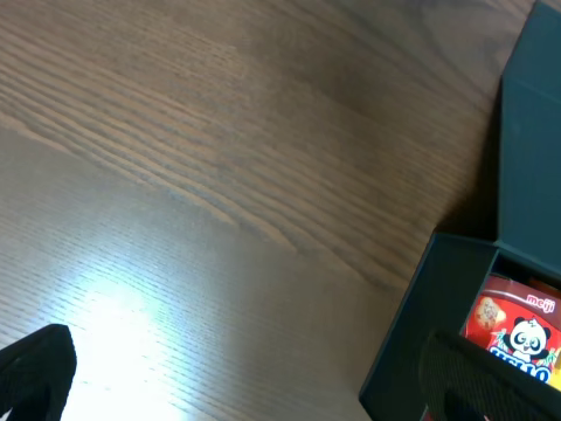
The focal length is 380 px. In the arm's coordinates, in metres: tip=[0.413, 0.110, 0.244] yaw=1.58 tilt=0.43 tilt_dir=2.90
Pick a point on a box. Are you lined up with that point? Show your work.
Box: at (554, 243)
Going straight down, the gripper lands at: (211, 235)
Gap right in the image ≈ 0.270 m
Gap up in the image ≈ 0.002 m
Image right, in the arm's axes = (cos(yaw), sin(yaw)) = (cos(1.58), sin(1.58)) = (-0.009, 1.000)
Image up, in the arm's axes = (-sin(yaw), cos(yaw)) = (-1.000, -0.009)
Move = gap right × image right + gap up × image up = 0.270 × (-0.009, 1.000) + 0.002 × (-1.000, -0.009) = (-0.004, 0.270) m
Goal = tip + move = (0.413, 0.110) + (-0.004, 0.270) = (0.409, 0.380) m
Length of the move = √((-0.004)² + 0.270²) = 0.270 m
Lined up (within 0.02 m)? 0.270 ≥ 0.02, so no
